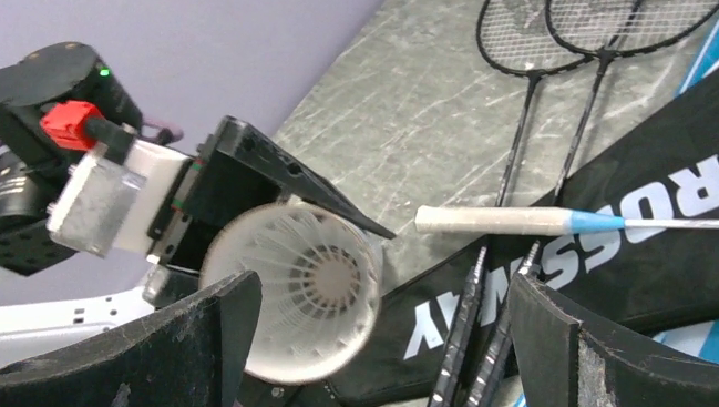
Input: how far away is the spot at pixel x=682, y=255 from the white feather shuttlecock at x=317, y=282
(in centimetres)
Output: 33cm or so.
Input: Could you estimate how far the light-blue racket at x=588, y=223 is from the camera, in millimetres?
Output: About 410mm.
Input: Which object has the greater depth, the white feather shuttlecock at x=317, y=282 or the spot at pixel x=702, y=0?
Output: Farther: the spot at pixel x=702, y=0
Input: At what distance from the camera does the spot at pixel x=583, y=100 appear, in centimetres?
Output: Roughly 51cm.
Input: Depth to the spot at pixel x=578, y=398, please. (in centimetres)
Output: It's about 8cm away.
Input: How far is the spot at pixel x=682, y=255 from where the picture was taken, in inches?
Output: 14in from the camera.
